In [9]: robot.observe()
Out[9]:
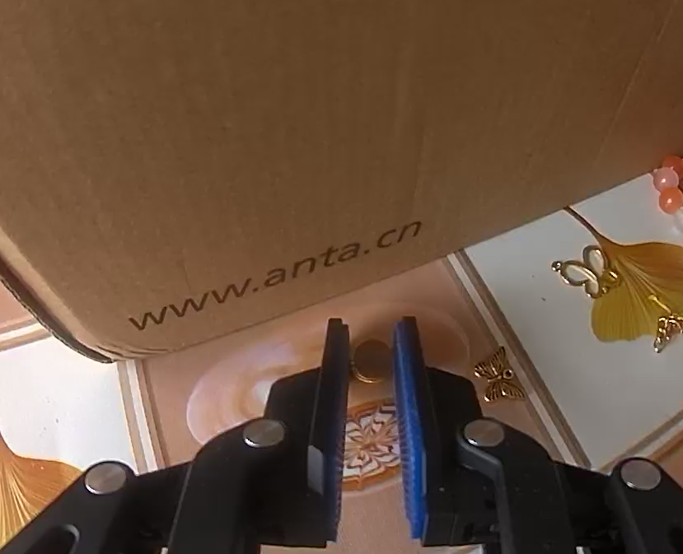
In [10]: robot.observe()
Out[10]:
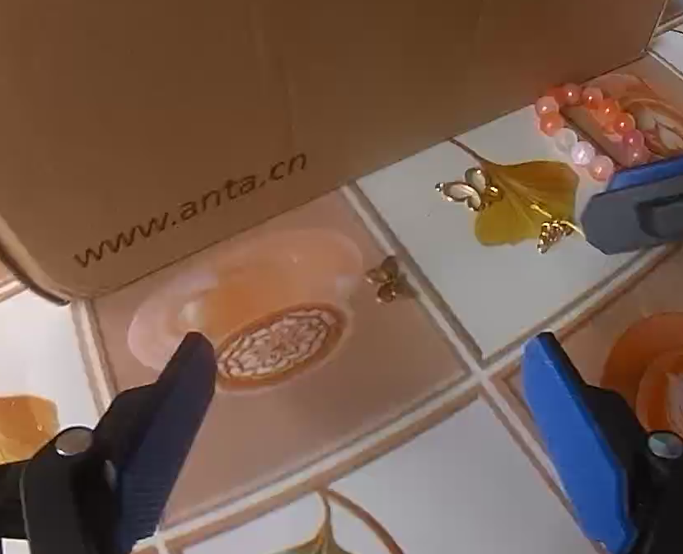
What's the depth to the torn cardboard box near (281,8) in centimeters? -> The distance between the camera and the torn cardboard box near (281,8) comes out to 11 centimeters.
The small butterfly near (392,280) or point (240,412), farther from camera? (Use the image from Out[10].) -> Of the small butterfly near (392,280) and point (240,412), the camera is farther from the small butterfly near (392,280).
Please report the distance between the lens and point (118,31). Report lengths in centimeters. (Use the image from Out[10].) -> The distance between the lens and point (118,31) is 9 centimeters.
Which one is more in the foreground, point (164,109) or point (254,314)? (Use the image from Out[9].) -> Between point (164,109) and point (254,314), the one that comes first in depth is point (164,109).
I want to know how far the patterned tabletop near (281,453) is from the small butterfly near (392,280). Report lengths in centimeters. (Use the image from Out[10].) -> The 3D distance between the patterned tabletop near (281,453) and the small butterfly near (392,280) comes to 6 centimeters.
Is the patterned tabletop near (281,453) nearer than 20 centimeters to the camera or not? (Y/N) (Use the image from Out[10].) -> Y.
